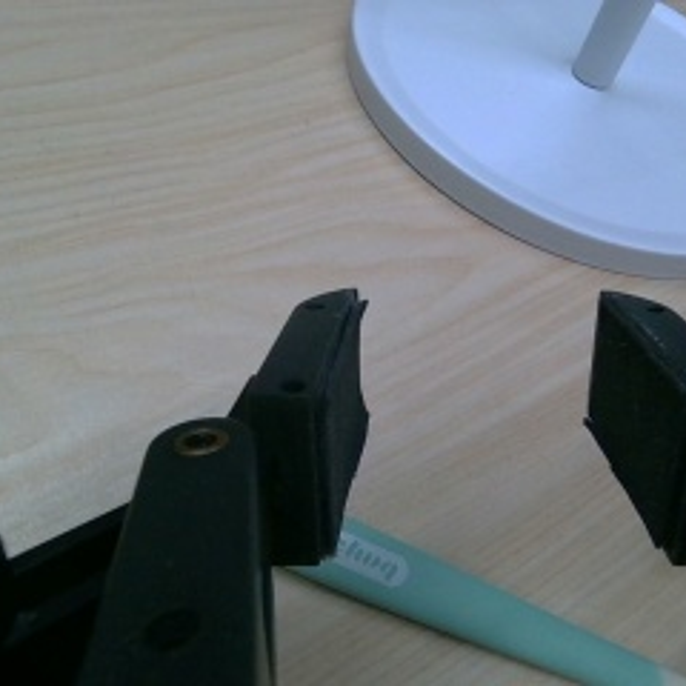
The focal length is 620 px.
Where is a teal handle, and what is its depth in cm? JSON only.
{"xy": [384, 573], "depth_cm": 13.4}
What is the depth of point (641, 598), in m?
0.154
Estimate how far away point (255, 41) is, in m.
0.240
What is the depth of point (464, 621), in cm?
13.4
